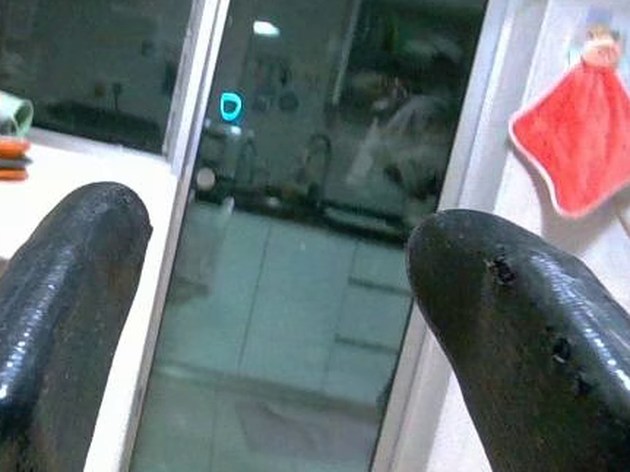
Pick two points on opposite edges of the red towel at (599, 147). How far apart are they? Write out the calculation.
Physical span ≈ 20.2 cm
Endpoints: (559, 83), (623, 186)
Apparent span = sqrt((623 - 559)^2 + (186 - 83)^2) = 121 px
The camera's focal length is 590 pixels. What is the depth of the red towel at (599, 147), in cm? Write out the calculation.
Distance from the camera = focal length * physical span / apparent span = 590 * 20.2 / 121 = 98.5 cm
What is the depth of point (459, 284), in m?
0.085
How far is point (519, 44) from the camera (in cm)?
109.1
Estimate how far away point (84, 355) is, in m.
0.070
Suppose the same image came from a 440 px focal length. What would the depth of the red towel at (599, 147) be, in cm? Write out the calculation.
Distance from the camera = focal length * physical span / apparent span = 440 * 20.2 / 121 = 73.5 cm
